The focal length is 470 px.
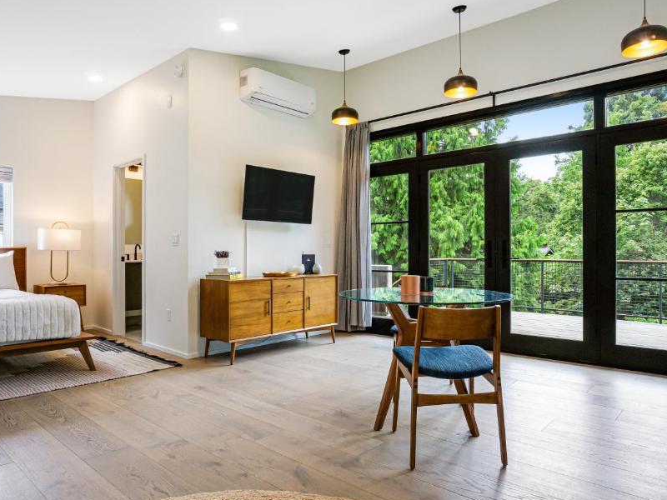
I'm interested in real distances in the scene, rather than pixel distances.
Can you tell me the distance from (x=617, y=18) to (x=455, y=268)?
2.57 meters

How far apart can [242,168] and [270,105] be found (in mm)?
766

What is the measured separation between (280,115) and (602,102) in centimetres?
311

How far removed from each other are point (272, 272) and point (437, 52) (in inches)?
114

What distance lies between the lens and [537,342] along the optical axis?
4336mm

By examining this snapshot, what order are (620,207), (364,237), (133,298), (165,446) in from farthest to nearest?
(133,298) > (364,237) > (620,207) > (165,446)

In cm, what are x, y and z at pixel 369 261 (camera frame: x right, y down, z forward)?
(42, 13, 545)

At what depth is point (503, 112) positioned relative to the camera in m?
4.53

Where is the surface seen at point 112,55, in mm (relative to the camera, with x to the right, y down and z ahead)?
(-2150, -1891, 4578)

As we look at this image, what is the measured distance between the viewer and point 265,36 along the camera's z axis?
14.3 feet

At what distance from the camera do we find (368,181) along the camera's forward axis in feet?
18.0

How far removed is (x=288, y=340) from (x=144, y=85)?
3178 millimetres

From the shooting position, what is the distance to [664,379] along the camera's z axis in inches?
140

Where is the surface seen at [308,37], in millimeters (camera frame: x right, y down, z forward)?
(-242, -2033, 4497)

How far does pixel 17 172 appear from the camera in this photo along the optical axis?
554cm

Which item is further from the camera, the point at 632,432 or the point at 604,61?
the point at 604,61

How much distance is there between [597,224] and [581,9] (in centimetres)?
185

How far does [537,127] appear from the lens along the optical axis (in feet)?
14.3

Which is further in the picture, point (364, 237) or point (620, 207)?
point (364, 237)

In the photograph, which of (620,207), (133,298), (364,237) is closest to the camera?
(620,207)

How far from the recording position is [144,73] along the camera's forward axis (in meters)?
5.06

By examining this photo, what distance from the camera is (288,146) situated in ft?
17.3

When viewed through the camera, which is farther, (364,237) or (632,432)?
(364,237)
